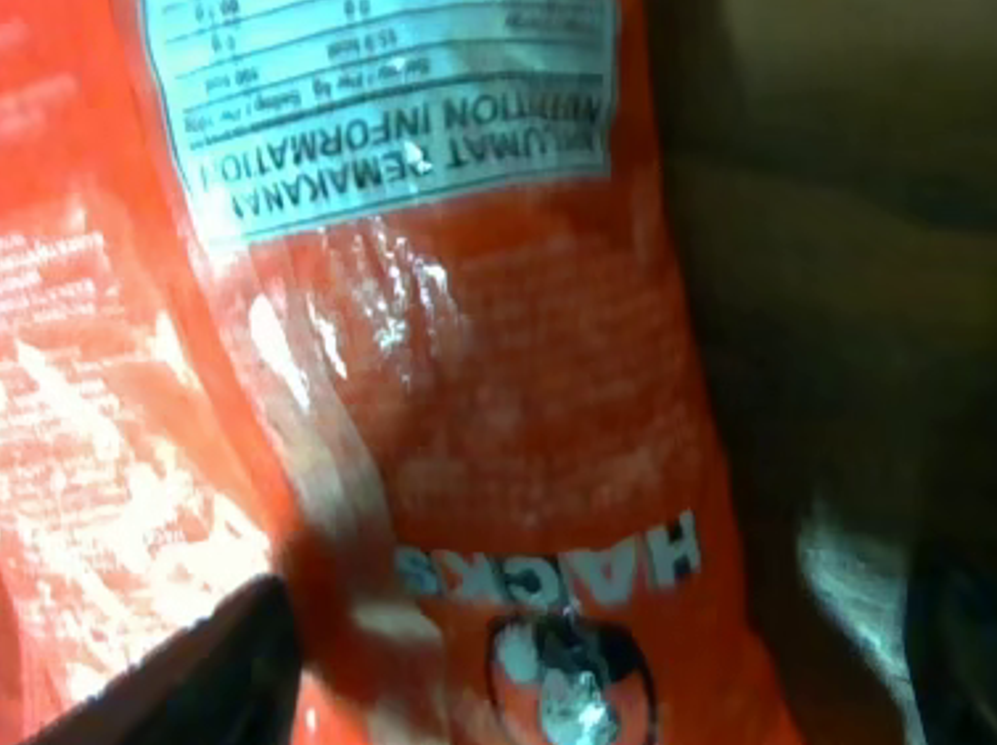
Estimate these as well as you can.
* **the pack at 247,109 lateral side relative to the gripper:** left
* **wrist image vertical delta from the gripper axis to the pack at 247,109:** 5.7 cm up
